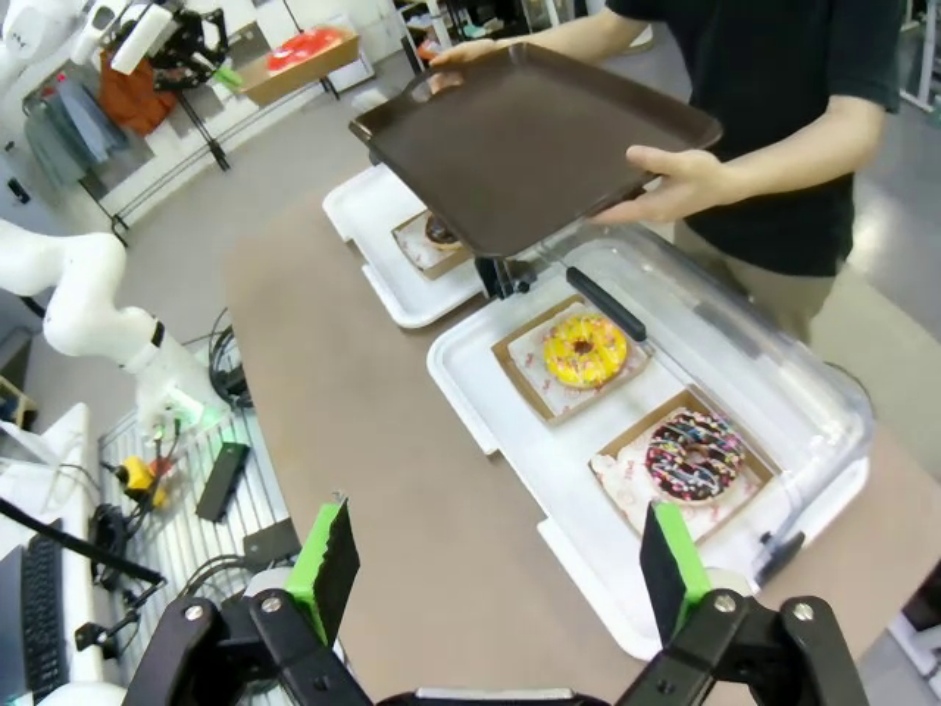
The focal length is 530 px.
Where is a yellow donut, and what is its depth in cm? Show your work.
Pixel: (585, 349)
Opposite edges: (544, 351), (628, 351)
Size in pixels = 628 - 544 = 84 px
True size ≈ 9.5 cm
Depth = focal length · true size / size in pixels = 530 · 9.5 / 84 = 59.9 cm
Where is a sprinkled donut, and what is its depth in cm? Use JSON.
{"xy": [694, 452], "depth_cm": 46.5}
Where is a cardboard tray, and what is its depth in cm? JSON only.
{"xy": [691, 397], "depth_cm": 50.9}
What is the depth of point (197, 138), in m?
3.498
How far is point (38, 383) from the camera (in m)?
2.886
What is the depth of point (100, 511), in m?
0.840
